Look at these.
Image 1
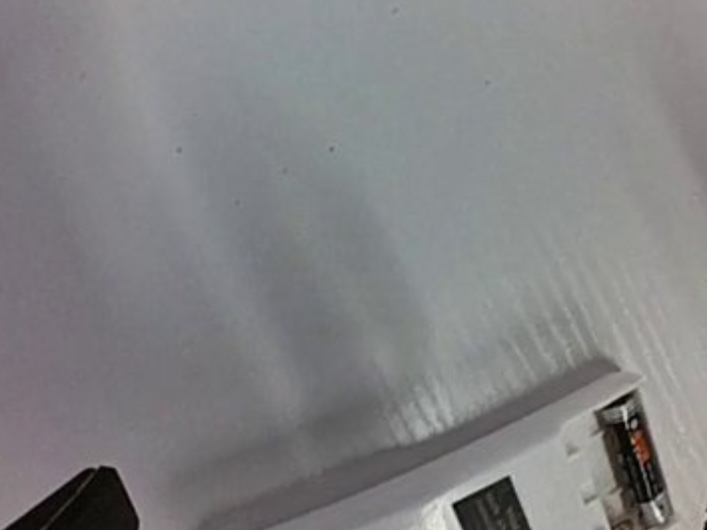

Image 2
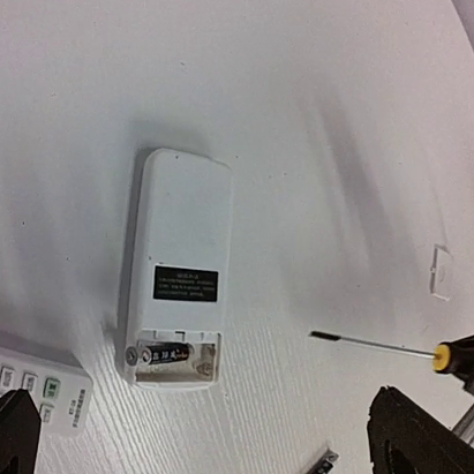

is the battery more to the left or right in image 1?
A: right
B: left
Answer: A
